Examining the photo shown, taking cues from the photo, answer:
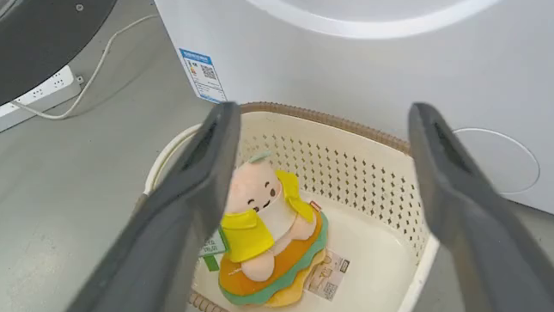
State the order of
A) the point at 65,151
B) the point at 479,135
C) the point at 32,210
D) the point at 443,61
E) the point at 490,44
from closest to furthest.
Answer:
the point at 490,44
the point at 443,61
the point at 479,135
the point at 32,210
the point at 65,151

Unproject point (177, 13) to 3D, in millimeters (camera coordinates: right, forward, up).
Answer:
(-148, 614, 212)

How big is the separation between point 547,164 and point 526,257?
1.471ft

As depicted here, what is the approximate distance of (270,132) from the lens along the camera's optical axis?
559 mm

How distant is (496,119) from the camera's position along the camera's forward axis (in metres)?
0.43

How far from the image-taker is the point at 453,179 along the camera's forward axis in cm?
8.6

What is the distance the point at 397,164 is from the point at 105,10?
391 millimetres

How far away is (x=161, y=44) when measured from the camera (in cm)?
99.6

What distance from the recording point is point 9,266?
26.20 inches

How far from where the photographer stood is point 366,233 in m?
0.56

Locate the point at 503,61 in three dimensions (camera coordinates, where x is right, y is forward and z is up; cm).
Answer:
(21.5, 37.5, 8.8)

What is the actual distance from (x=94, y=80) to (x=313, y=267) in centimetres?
68.9

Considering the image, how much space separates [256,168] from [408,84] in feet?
0.64

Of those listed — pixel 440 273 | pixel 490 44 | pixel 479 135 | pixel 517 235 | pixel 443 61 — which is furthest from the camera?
pixel 440 273

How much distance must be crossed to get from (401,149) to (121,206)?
44.9cm

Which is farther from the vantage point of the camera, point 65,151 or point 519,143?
point 65,151

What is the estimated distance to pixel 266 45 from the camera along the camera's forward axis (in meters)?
0.56

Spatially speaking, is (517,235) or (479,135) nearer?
(517,235)

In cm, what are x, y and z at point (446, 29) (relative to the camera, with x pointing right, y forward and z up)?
(16.4, 38.5, 12.2)

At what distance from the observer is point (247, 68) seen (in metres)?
0.61

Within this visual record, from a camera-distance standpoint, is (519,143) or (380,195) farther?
(380,195)

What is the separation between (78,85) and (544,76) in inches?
34.64

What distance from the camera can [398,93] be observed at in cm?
48.2
